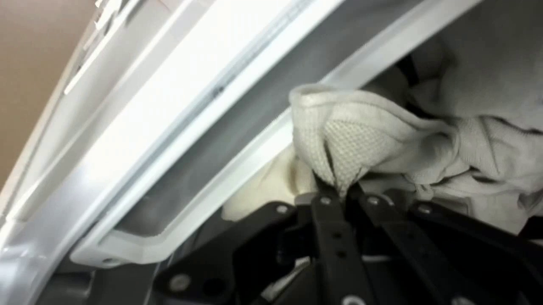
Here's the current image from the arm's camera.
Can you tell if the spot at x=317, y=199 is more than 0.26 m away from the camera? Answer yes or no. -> no
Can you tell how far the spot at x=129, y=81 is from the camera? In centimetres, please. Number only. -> 26.8
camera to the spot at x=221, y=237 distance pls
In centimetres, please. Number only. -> 10.4
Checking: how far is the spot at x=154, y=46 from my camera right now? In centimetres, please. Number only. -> 26.8
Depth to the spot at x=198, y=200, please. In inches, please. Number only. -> 11.3
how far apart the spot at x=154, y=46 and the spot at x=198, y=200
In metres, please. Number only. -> 0.141
